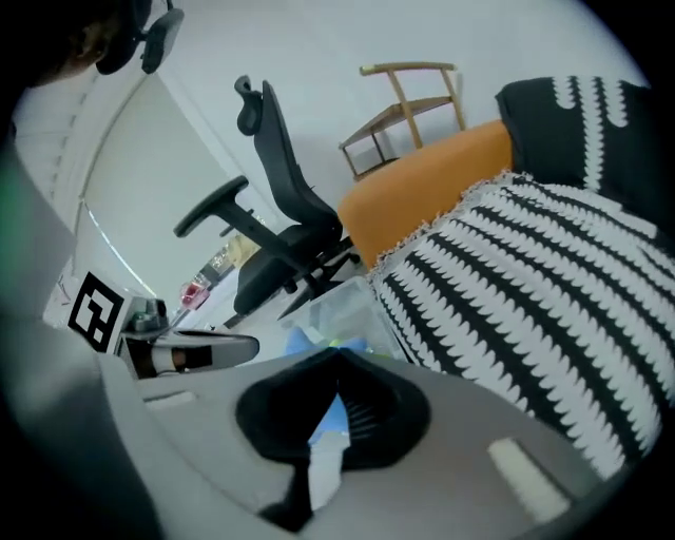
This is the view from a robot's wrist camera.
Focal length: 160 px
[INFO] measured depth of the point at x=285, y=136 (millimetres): 463
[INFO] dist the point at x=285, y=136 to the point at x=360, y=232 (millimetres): 480
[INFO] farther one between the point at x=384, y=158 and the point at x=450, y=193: point at x=384, y=158
